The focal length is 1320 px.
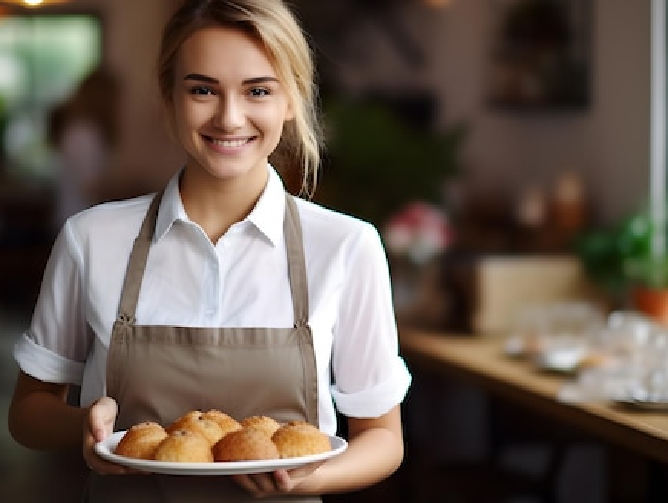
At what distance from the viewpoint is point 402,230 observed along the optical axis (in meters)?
4.26

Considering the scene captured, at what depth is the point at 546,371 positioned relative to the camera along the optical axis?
3.41 meters

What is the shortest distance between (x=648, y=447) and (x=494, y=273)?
145 centimetres

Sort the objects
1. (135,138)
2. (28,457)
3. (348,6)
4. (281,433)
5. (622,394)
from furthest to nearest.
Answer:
(135,138), (348,6), (28,457), (622,394), (281,433)

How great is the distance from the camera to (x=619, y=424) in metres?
2.76

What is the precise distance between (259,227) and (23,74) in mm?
7502

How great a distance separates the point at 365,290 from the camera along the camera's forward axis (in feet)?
6.15

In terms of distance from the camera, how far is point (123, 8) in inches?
360

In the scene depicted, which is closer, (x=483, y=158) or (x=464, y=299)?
(x=464, y=299)

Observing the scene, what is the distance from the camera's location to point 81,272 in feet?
6.05

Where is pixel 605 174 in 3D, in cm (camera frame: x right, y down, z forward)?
(92, -26, 443)

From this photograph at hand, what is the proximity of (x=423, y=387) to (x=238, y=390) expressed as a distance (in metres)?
2.59

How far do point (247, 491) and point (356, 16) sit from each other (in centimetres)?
524

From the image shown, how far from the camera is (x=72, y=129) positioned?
28.5 feet

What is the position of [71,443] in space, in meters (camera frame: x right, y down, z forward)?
(-0.37, 0.27, 1.85)

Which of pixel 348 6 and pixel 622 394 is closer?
pixel 622 394

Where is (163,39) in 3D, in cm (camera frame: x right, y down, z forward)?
(-24, -30, 187)

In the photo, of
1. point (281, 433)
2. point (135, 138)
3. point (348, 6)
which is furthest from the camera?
point (135, 138)

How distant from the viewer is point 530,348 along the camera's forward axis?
3619 millimetres

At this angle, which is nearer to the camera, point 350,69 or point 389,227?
point 389,227

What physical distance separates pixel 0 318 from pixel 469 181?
8.33 feet

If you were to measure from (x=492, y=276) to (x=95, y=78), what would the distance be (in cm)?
558

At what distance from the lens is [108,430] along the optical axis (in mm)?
1723
